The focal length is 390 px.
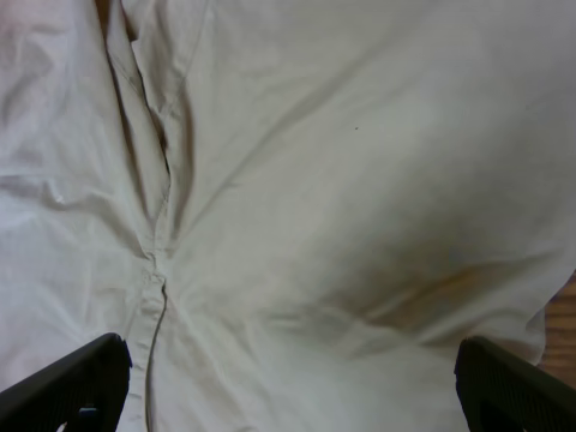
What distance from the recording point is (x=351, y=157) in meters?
0.229

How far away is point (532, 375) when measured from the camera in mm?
70

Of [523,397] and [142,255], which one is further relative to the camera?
[142,255]

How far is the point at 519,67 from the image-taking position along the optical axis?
0.195m

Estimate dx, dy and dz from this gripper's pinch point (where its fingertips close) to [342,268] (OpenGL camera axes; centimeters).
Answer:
(3.3, 0.2, -14.4)

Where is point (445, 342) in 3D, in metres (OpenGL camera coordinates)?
(0.091, -0.073, -0.224)

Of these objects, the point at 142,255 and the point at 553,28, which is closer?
the point at 553,28

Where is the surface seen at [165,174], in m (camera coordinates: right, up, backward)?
(-0.086, 0.029, -0.274)

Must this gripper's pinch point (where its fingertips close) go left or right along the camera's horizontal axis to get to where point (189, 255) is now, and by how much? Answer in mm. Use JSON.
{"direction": "left", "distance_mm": 70}

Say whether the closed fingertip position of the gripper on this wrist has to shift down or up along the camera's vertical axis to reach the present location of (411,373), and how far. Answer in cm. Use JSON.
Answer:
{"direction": "down", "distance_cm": 6.0}

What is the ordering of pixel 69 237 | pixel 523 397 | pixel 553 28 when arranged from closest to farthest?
1. pixel 523 397
2. pixel 553 28
3. pixel 69 237

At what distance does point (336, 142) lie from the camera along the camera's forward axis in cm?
23.1

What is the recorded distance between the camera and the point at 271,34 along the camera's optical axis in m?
0.236

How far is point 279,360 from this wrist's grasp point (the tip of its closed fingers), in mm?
178

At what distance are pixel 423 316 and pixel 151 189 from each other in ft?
0.654

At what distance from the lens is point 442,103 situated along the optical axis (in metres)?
0.209

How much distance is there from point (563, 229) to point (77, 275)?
334 millimetres

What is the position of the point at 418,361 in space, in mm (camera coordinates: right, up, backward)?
(78, -87, -230)

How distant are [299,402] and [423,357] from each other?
8.9cm

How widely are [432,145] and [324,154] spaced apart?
61 mm

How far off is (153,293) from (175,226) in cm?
5.6

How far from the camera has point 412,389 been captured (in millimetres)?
234

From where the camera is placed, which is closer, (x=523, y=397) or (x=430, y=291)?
(x=523, y=397)

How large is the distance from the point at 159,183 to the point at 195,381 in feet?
0.482

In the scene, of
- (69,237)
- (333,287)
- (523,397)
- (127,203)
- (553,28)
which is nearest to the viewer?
(523,397)

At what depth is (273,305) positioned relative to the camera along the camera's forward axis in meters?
0.258

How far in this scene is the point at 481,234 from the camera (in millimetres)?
210
